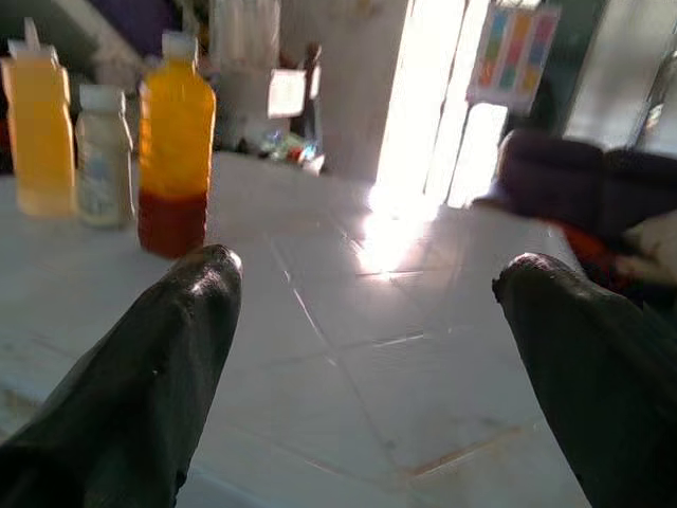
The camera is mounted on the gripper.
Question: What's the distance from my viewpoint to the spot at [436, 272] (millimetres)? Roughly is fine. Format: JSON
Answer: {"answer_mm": 458}

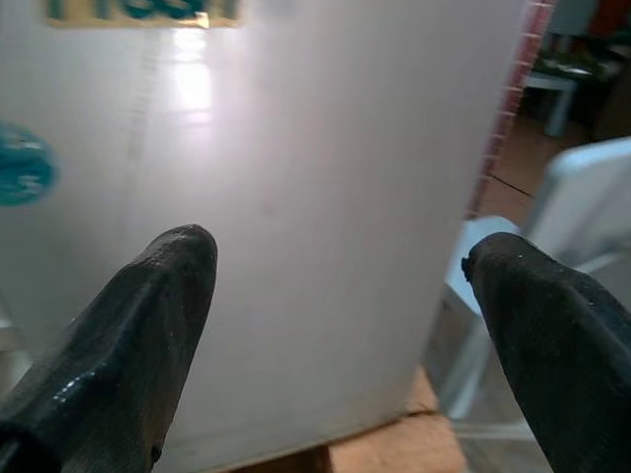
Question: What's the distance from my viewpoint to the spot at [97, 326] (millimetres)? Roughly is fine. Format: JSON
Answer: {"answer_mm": 62}

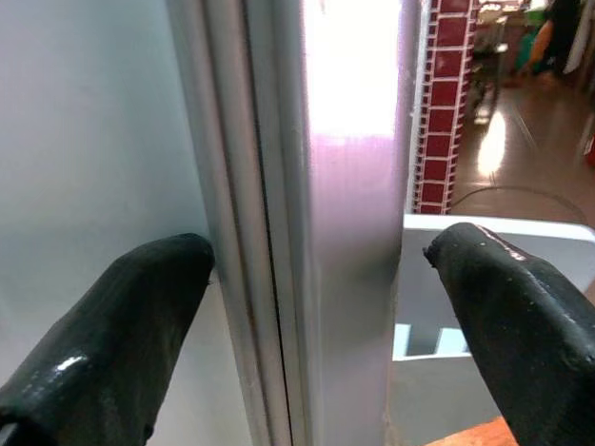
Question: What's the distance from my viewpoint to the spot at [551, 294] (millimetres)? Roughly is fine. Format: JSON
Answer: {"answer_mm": 63}

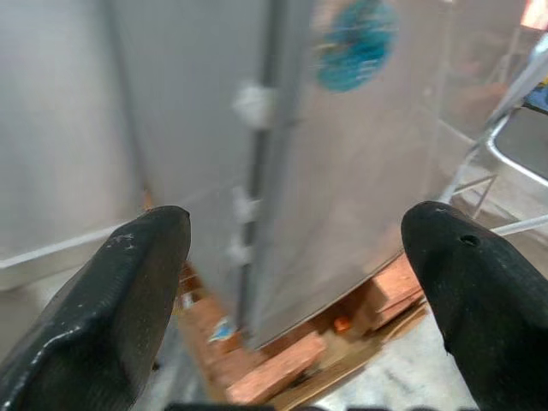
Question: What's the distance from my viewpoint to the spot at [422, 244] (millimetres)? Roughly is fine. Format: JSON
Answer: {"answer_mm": 91}

